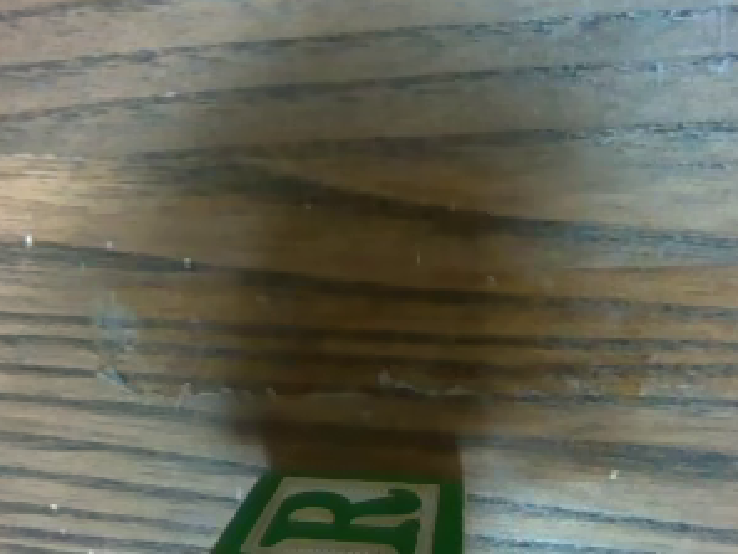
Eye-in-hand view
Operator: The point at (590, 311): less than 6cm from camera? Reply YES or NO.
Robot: NO.
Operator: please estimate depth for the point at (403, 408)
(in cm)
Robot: ~11.6cm.
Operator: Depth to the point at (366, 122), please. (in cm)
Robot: ~11.0cm.
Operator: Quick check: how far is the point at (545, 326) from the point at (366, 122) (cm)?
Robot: ~3.7cm.
